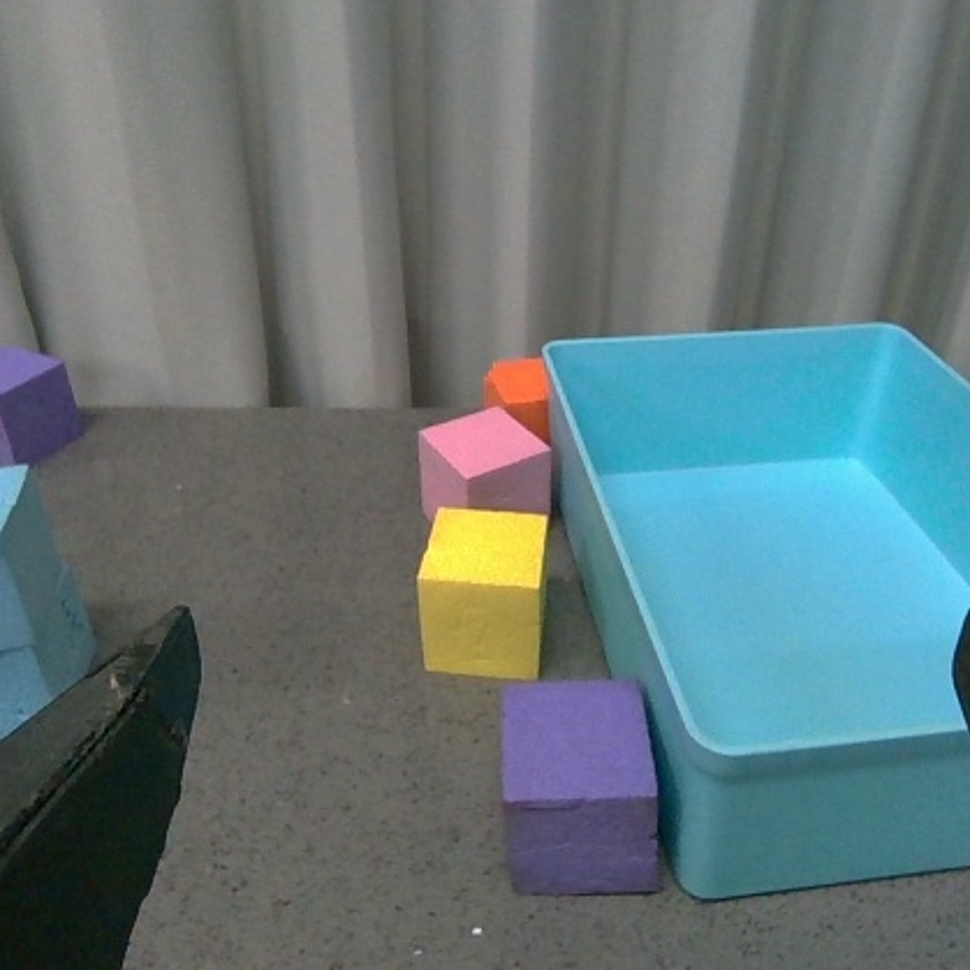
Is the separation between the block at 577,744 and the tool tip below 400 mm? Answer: Yes
